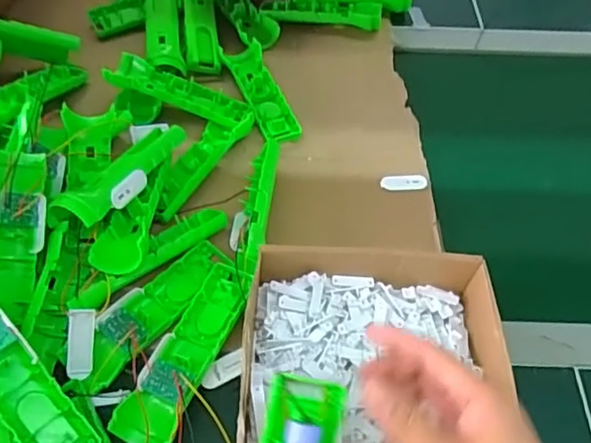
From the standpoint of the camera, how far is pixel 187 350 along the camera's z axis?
1.539ft

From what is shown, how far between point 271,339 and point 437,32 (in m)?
0.546

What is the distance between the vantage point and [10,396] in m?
0.412

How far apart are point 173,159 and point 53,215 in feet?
0.494

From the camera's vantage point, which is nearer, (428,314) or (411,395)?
(411,395)

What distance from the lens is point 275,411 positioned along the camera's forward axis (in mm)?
317

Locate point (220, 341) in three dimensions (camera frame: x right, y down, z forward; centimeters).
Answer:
(-6.3, 10.0, 46.9)

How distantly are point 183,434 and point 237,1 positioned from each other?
1.930 feet

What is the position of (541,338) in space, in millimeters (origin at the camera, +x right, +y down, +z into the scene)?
(221, 105, 508)

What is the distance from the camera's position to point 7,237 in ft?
1.514

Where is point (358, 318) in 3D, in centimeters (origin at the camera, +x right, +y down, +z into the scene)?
(5.4, 8.3, 48.2)

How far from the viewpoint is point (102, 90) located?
0.719 meters

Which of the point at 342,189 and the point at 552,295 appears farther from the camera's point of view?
the point at 552,295

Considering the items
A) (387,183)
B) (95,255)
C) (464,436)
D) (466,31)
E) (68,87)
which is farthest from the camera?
(466,31)

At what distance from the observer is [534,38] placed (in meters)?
0.800

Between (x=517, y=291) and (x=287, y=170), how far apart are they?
0.334 metres

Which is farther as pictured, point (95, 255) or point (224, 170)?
point (224, 170)

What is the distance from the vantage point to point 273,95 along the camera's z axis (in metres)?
0.679

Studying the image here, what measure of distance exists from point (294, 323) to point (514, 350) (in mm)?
201

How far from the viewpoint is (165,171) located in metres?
0.584

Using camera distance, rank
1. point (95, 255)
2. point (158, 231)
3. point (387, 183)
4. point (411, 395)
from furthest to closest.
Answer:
point (387, 183)
point (158, 231)
point (95, 255)
point (411, 395)

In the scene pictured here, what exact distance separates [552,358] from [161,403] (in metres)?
0.337

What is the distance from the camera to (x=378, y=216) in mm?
584
